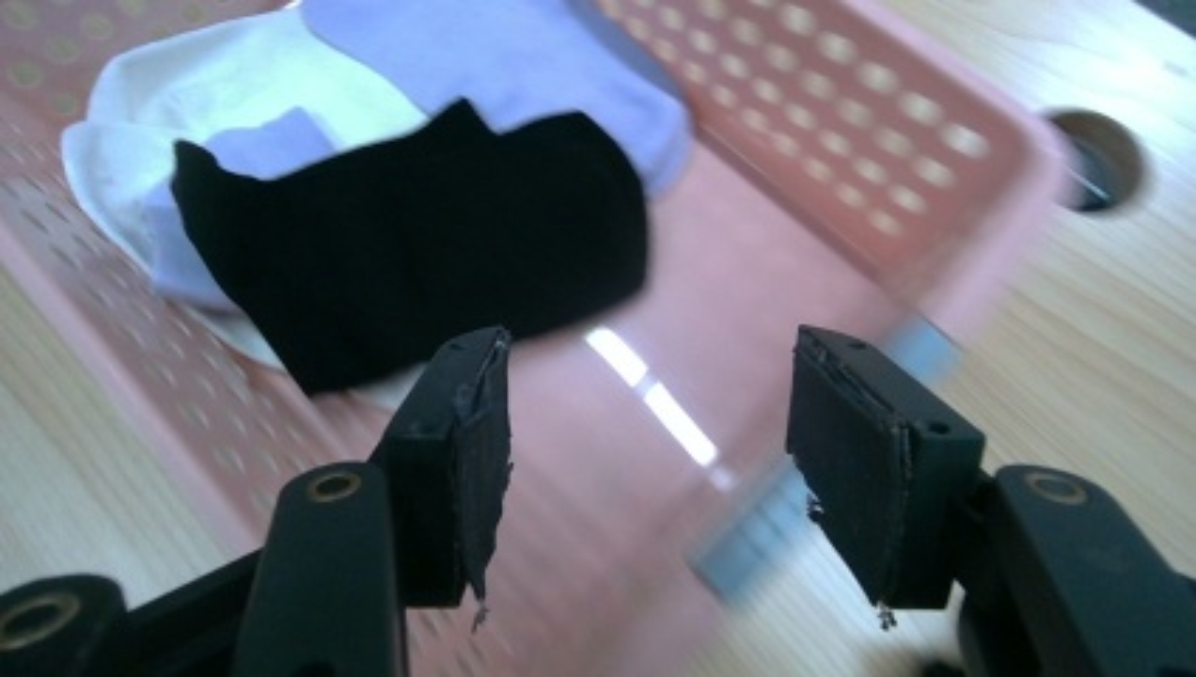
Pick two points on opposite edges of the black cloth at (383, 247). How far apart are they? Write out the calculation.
Physical span ≈ 14.5 cm
Endpoints: (213, 272), (643, 211)
Span in pixels = √((643 - 213)² + (272 - 211)²) = 434 px
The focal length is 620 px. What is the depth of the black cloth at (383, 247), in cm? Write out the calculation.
Distance = focal length · physical span / span in pixels = 620 · 14.5 / 434 = 20.7 cm
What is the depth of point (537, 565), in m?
0.203
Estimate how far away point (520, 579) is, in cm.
20.2
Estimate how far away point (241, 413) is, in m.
0.182
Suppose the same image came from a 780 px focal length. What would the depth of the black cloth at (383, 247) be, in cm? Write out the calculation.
Distance = focal length · physical span / span in pixels = 780 · 14.5 / 434 = 26.1 cm
